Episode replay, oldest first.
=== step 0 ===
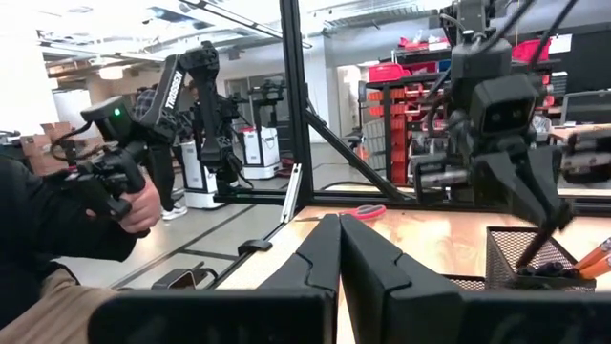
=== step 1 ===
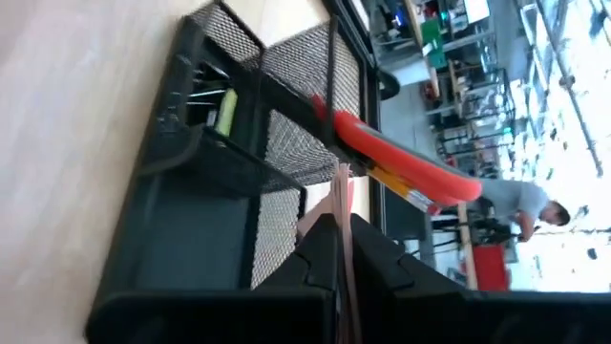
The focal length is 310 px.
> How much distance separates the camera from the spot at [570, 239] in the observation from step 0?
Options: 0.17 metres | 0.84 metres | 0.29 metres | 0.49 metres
0.49 metres
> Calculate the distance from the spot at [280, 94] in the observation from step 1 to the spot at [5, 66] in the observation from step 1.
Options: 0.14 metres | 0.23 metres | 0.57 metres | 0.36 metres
0.14 metres
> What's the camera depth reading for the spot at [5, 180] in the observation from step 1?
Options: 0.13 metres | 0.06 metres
0.13 metres
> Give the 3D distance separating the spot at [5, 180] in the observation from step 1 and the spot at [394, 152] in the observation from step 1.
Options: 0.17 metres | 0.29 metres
0.17 metres
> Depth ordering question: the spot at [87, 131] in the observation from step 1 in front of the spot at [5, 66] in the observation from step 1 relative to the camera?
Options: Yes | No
No
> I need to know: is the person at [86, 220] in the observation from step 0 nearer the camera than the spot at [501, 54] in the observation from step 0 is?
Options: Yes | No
No
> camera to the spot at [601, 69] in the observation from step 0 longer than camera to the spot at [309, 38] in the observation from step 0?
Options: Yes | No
No
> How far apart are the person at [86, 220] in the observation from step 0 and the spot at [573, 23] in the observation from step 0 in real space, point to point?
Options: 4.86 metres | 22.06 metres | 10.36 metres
4.86 metres
